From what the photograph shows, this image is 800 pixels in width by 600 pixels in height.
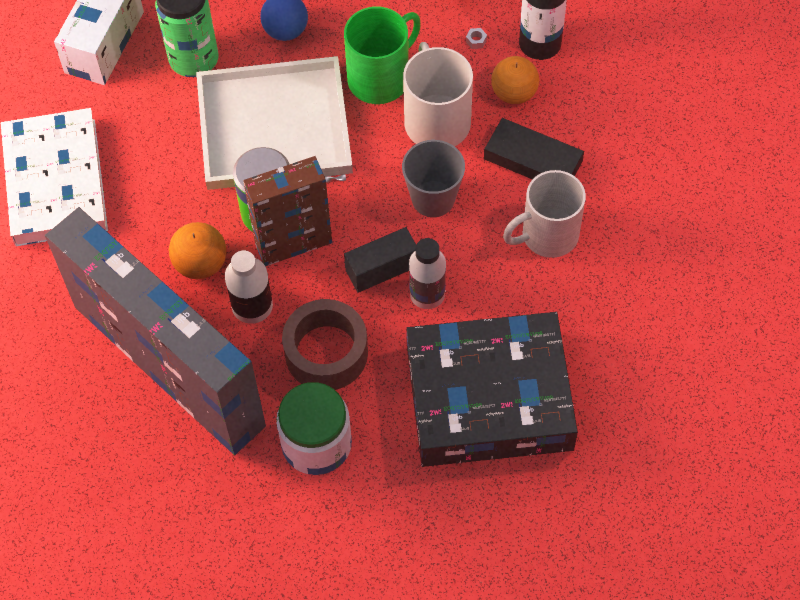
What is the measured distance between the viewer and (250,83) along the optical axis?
2.30m

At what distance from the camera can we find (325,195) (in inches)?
81.76

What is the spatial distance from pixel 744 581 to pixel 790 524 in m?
0.09

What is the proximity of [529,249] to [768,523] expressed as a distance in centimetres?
47.0

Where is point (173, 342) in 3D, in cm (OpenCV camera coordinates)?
(-26.1, 4.9, 191.0)

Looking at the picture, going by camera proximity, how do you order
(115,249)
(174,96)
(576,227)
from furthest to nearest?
(174,96)
(576,227)
(115,249)

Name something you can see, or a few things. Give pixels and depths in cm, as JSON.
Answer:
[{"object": "cup", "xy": [433, 176], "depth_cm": 221.8}, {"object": "book", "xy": [51, 172], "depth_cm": 221.1}]

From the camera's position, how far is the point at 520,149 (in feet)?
7.28

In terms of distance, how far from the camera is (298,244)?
2157mm

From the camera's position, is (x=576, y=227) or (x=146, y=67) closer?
(x=576, y=227)

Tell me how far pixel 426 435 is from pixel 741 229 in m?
0.53

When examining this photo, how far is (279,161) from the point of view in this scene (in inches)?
83.41

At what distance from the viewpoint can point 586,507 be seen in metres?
2.02

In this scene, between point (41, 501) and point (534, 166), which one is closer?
point (41, 501)

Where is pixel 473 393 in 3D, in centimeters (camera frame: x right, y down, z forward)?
(9.0, 11.4, 202.1)

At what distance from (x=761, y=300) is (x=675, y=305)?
0.366 ft

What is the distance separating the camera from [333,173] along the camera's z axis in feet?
7.32

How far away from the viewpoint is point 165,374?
202.1cm
